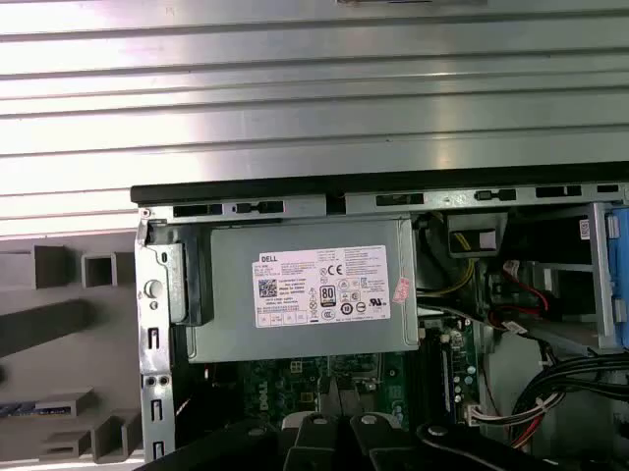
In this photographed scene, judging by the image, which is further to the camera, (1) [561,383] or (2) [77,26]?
(2) [77,26]

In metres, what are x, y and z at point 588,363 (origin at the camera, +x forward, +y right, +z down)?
(0.294, 0.209, 0.094)

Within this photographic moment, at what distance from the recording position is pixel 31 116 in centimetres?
38.3

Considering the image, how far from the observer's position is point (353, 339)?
22.4 centimetres

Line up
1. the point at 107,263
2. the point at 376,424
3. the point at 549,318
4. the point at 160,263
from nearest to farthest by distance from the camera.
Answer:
the point at 376,424, the point at 160,263, the point at 549,318, the point at 107,263

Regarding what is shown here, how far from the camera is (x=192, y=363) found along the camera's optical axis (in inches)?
9.16

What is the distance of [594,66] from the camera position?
397 millimetres

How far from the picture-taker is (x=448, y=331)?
0.362 meters

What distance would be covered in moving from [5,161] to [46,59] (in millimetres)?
110

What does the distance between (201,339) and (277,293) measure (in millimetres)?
50

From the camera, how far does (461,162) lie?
0.390 metres

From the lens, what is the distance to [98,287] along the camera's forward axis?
1.223 feet

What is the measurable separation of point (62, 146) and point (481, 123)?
421mm

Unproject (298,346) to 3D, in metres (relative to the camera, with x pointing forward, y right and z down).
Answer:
(0.223, -0.009, 0.061)

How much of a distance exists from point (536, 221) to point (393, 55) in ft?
0.723

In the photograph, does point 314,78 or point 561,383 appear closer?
point 561,383

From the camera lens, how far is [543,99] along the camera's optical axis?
1.294ft

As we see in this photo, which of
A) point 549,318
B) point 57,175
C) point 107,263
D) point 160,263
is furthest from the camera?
point 57,175

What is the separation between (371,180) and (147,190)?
0.122 m

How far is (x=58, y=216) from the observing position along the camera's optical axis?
38.0 cm

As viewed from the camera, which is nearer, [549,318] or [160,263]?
[160,263]

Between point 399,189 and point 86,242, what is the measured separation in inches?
12.33

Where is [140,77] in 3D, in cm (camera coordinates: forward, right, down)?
(38.7, -17.5, -16.4)
